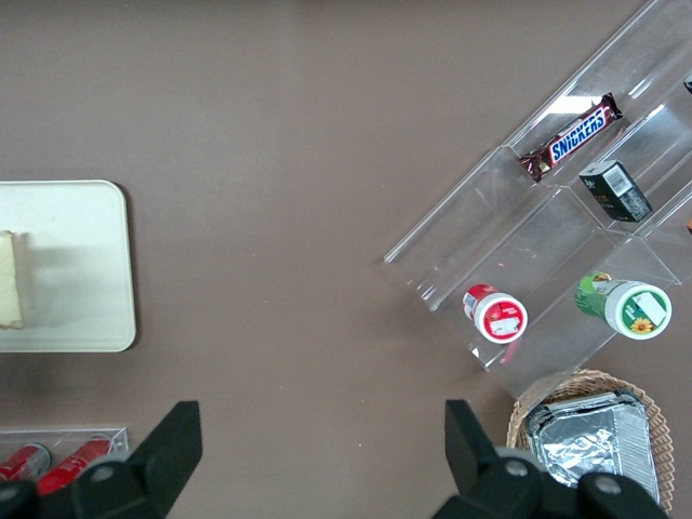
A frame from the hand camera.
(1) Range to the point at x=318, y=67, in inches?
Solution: Close to 23.1 in.
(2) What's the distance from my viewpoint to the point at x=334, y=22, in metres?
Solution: Maybe 0.578 m.
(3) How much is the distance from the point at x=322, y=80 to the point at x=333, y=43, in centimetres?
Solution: ~4.9 cm
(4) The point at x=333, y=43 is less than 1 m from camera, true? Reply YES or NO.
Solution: YES
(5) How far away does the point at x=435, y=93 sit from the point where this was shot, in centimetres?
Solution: The point at x=435, y=93 sits about 58.5 cm away.
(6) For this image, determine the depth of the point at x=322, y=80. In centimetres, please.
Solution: Looks like 58.8 cm.
